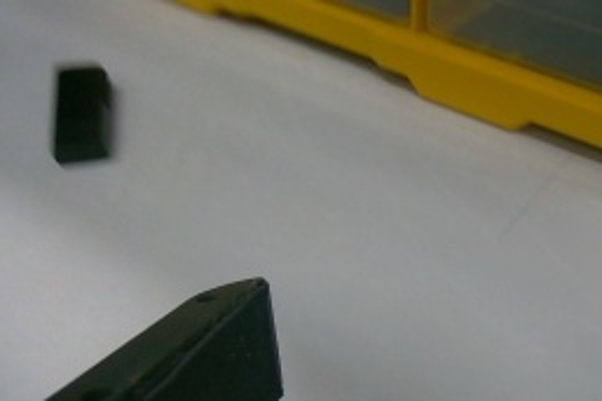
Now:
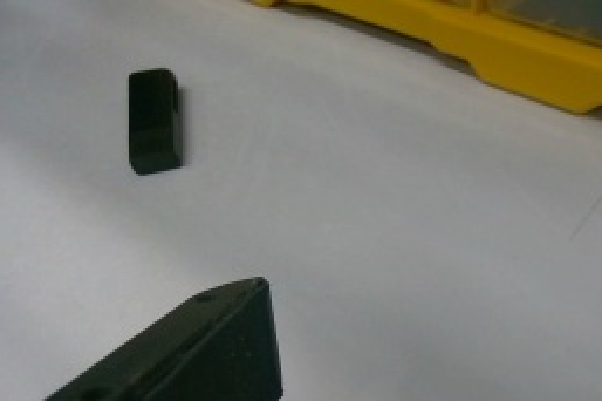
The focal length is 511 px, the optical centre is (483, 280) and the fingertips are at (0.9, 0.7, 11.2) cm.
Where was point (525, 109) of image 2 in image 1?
[461, 124]
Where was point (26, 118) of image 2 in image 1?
out of view
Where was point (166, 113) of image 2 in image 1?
[95, 107]
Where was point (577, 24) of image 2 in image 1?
[510, 47]
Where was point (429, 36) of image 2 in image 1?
[371, 52]
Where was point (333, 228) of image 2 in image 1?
[269, 227]
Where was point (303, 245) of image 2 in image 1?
[237, 241]
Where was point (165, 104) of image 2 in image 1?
[94, 98]
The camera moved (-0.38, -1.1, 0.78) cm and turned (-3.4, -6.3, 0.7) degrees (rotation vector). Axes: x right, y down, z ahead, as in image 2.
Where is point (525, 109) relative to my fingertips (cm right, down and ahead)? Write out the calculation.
Match in image 1: (461, 124)
Lens distortion: small
Without the rotation = (461, 124) rotated by (3.4, 6.3, -0.7) degrees = (515, 90)
Shift in y = 90 - 109 = -19 px
Pixels from centre = 90 - 280 = -190 px
Depth = (focal length × move down - pixels from centre × move ahead) / shift = (511 × (-1.1) - (-190) × 0.78) / (-19) = (-562.1 - (-148.2)) / (-19) = -413.9 / (-19) = 21.8 cm
Right of the camera = (x - centre x) × depth / focal length = (525 - 483) × 21.8 / 511 = 1.8 cm
Down from the camera = (y - centre y) × depth / focal length = (109 - 280) × 21.8 / 511 = -7.3 cm
Offset = (right, down, depth) - fingertips = (1.8, -7.3, 21.8) - (0.9, 0.7, 11.2) = (0.9, -8.0, 10.6) cm
Would closing now pinch that exact spot? no
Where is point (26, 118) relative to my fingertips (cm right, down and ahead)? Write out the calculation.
Match in image 1: out of view, so can't triangulate
Depth by eye ≈ 20.8 cm
Right of the camera ≈ -18.8 cm
Down from the camera ≈ -6.7 cm
Offset = (right, down, depth) - fingertips = (-18.8, -6.7, 20.8) - (0.9, 0.7, 11.2) = (-19.7, -7.4, 9.6) cm
Would closing now pinch that exact spot? no
